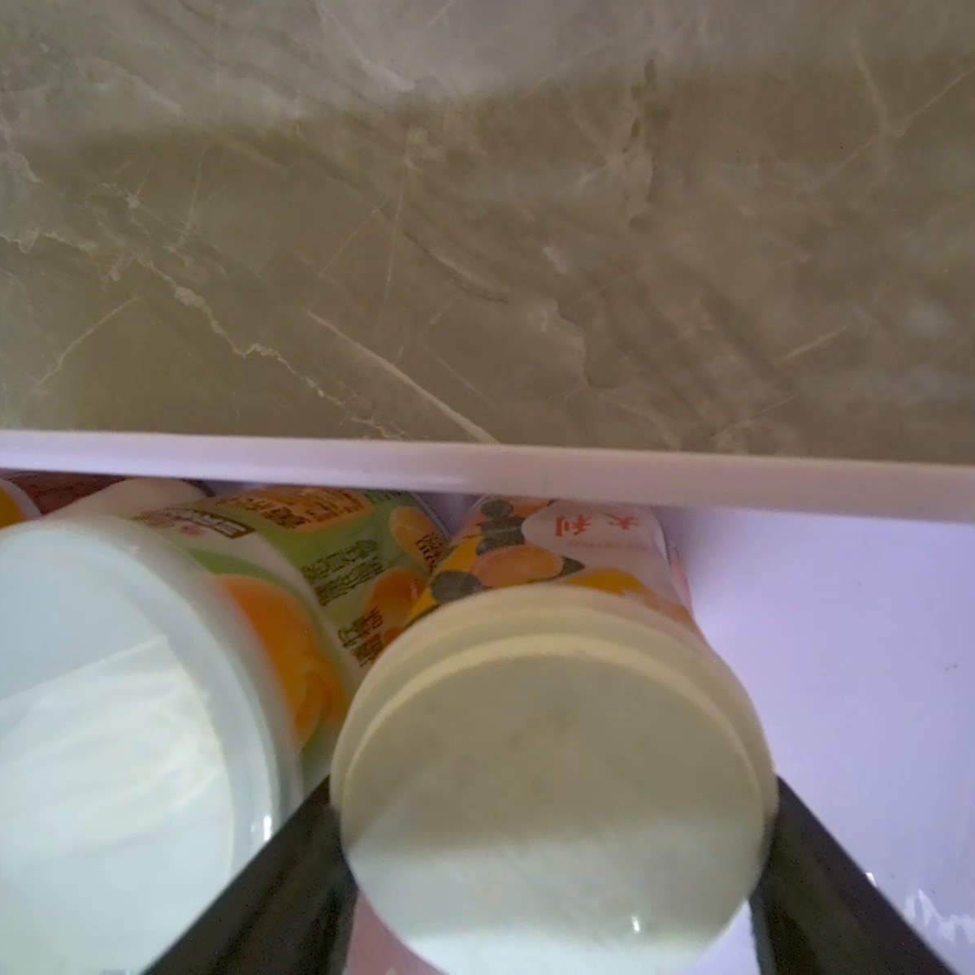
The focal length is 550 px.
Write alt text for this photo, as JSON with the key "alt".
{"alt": "Two pale-lidded containers with fruit-patterned labels in a light bin, below a brown marbled surface"}
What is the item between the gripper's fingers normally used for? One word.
Storage
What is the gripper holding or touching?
It has its dark fingers around a round container with a pale lid.
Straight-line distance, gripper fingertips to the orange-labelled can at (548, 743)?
1.3 inches
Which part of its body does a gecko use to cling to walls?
Its toe pads
